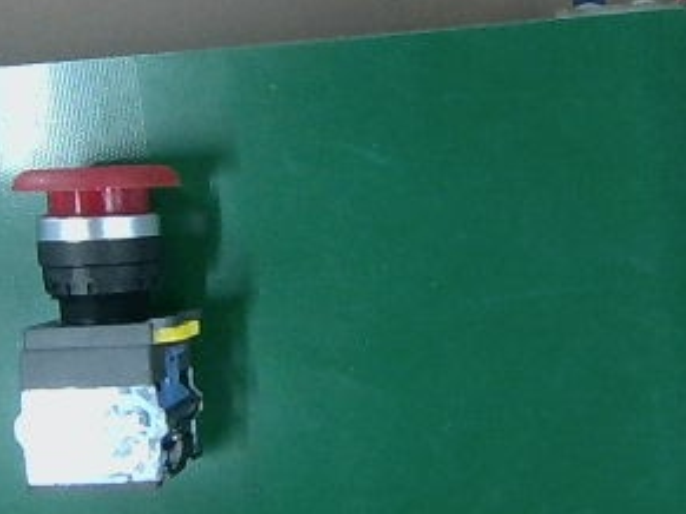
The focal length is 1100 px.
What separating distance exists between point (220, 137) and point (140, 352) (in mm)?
60

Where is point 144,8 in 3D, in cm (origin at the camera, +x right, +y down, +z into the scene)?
(-6.5, -8.2, 37.6)

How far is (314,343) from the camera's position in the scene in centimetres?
29.4

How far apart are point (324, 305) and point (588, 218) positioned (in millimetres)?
73

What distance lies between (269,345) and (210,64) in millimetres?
76

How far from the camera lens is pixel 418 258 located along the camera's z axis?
289 millimetres

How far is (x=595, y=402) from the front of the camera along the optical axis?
0.279m

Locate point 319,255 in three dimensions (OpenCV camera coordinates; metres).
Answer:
(-0.006, 0.000, 0.294)

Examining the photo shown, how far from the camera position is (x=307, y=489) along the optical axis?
292 mm

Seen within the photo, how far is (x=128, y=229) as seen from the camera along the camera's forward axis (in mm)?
292

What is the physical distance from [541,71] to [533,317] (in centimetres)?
6.4

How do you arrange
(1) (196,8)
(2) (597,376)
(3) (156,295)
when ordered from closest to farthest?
(2) (597,376)
(3) (156,295)
(1) (196,8)

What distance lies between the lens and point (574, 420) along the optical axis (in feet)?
0.918

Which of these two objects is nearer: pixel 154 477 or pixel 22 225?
pixel 154 477

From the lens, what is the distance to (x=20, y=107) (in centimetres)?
30.8

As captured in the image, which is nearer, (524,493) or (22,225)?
(524,493)

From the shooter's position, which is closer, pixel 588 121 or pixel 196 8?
pixel 588 121

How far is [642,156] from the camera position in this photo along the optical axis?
27.8cm

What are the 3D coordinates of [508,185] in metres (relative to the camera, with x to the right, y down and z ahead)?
(0.043, -0.019, 0.284)

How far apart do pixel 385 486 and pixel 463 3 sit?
0.528 feet

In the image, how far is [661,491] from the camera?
27.5 cm

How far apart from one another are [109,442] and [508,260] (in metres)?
0.110

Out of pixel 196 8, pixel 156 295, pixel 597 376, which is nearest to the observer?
pixel 597 376
